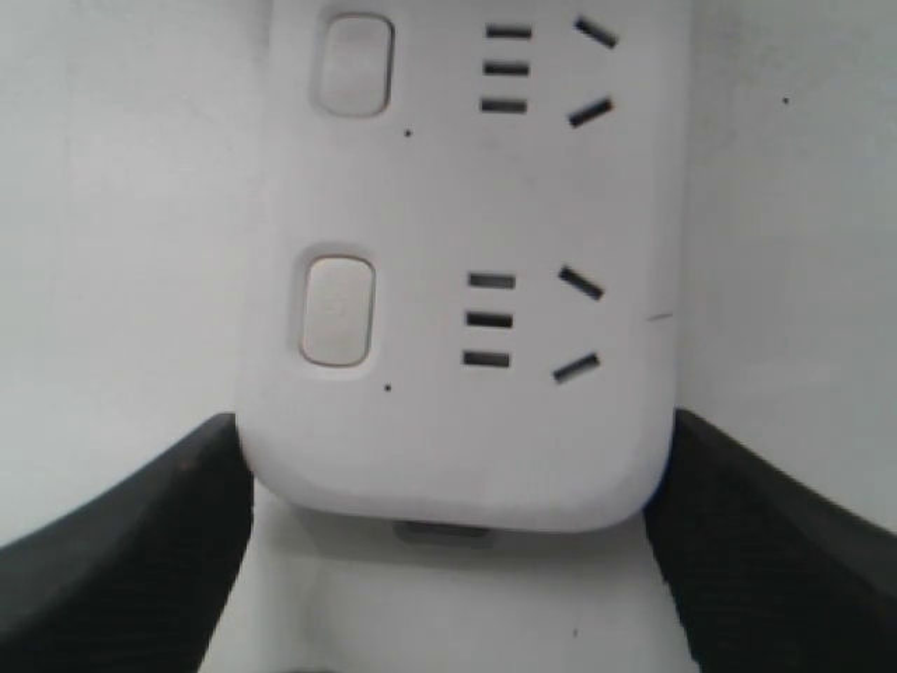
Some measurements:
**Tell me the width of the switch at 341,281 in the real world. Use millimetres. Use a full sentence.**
To fit around the switch at 341,281, the fingers should spread 11 millimeters.

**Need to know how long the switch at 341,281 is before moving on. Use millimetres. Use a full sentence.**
The real-world length of the switch at 341,281 comes to approximately 18 millimeters.

